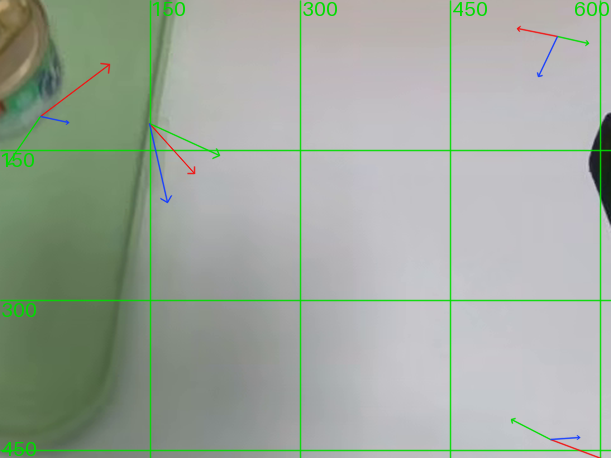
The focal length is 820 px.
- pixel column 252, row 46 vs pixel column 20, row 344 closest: pixel column 20, row 344
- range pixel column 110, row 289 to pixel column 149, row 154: 2.4 inches
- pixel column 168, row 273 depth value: 13.2 inches
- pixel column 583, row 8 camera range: 15.2 inches
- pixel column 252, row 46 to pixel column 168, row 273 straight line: 4.5 inches
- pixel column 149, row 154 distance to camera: 13.9 inches
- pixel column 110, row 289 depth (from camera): 13.1 inches
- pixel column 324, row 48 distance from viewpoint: 14.8 inches
